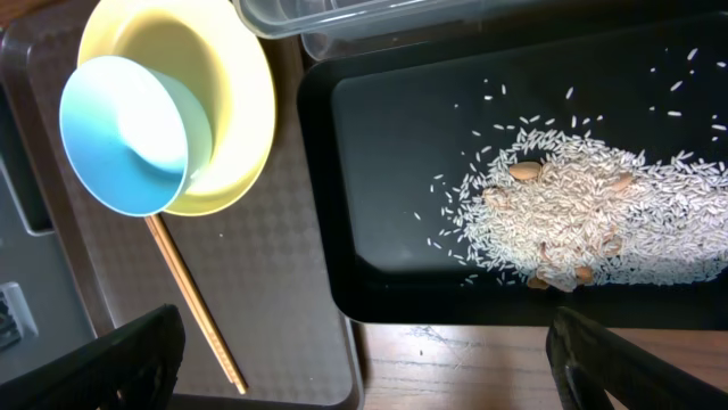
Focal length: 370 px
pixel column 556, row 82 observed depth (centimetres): 23.3
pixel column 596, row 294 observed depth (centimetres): 25.8
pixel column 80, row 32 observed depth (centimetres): 32.0
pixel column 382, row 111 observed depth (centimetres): 26.8
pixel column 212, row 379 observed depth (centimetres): 38.7
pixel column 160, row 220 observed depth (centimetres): 34.8
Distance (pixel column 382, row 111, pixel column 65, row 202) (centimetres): 34.1
